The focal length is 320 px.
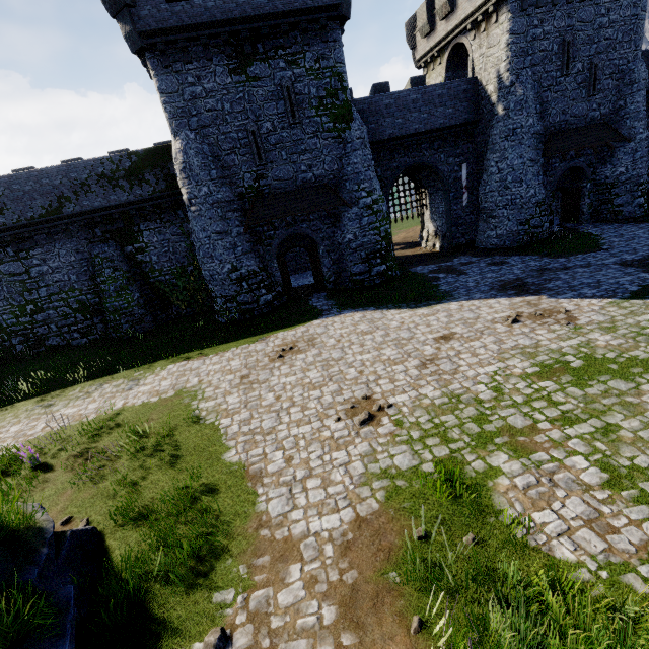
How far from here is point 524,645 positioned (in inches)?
151

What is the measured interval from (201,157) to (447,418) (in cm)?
1716

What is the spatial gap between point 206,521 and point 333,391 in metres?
4.71

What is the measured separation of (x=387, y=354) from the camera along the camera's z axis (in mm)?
11305

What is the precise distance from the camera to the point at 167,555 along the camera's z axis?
605 cm

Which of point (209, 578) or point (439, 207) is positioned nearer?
point (209, 578)

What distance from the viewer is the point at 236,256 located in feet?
60.4

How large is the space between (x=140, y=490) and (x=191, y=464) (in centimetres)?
119

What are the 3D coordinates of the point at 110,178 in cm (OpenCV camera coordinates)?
(-1248, -846, 1888)

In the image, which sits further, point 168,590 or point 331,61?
point 331,61

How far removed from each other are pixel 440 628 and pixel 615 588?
2.36 m

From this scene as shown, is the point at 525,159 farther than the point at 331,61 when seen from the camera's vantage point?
Yes

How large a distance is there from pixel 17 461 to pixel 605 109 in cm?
3544

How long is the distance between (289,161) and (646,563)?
1974cm

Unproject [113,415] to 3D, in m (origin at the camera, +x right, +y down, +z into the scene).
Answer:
(-7.41, 3.18, 11.37)

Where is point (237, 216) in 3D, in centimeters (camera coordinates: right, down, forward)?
(-491, -611, 1836)

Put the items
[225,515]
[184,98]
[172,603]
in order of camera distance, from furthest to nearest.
1. [184,98]
2. [225,515]
3. [172,603]

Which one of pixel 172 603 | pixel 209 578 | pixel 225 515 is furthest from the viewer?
pixel 225 515

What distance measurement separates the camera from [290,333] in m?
15.1

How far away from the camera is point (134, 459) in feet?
29.0

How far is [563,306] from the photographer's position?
38.9ft

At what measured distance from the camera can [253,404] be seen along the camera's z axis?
1016cm

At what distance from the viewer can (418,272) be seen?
2120 centimetres
